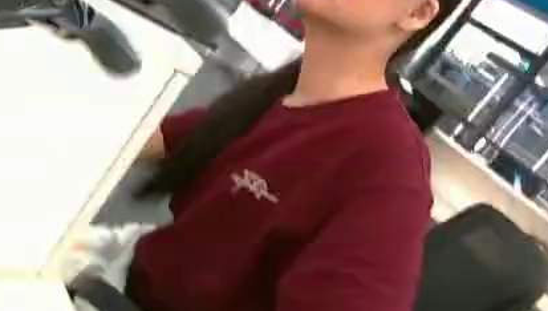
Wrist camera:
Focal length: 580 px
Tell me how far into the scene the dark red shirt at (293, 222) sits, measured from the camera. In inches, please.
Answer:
24.4 inches.
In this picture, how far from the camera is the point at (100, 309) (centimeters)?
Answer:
62.7 centimeters.
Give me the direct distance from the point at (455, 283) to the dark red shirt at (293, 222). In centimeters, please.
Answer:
18.6 centimeters.
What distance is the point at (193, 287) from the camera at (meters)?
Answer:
0.659 meters.
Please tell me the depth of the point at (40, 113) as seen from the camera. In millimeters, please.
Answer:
415 millimeters.
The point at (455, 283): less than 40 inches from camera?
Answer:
Yes.
